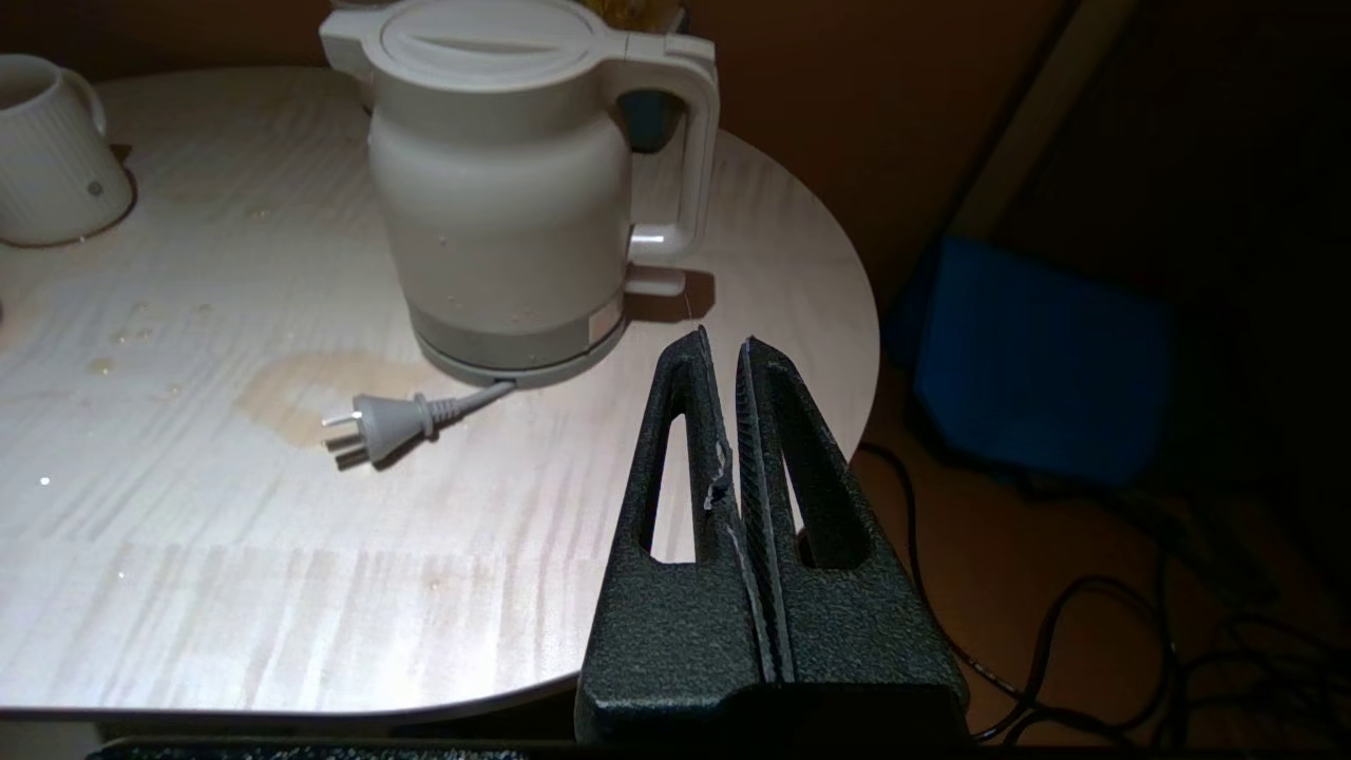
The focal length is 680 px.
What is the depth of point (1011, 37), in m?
0.665
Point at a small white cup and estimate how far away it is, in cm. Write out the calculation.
Position in the image: (63, 177)
Endpoints: (67, 70), (67, 241)
Size in the image = 241 - 70 = 171 px
Real size ≈ 11.6 cm
Distance from the camera = focal length × real size / size in the image = 680 × 11.6 / 171 = 46.1 cm
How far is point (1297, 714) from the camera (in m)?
0.606
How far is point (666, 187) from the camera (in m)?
0.572
